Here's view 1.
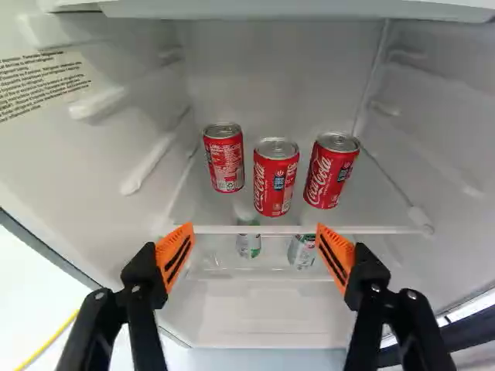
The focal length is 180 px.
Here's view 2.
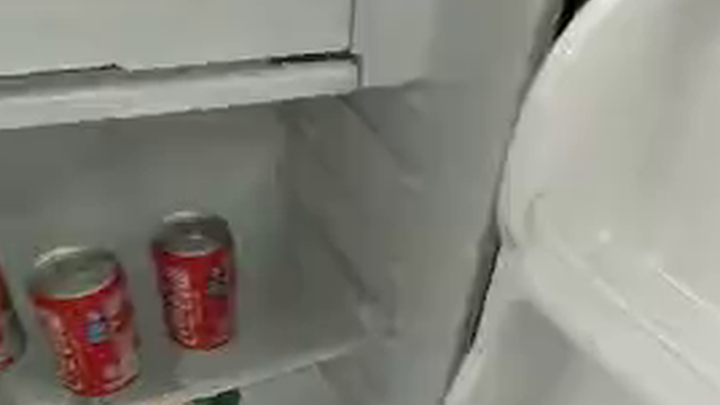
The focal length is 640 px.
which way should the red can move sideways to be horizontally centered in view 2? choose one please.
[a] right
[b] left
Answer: [a]
